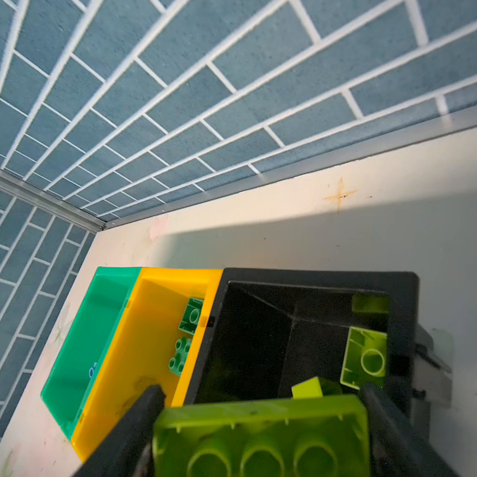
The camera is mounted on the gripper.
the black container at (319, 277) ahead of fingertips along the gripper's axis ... 60 mm.
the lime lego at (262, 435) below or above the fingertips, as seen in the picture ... Below.
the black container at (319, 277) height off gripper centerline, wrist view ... Up: 3 mm.
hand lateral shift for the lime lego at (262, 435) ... Right: 2 mm.
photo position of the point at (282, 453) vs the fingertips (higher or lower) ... Lower.
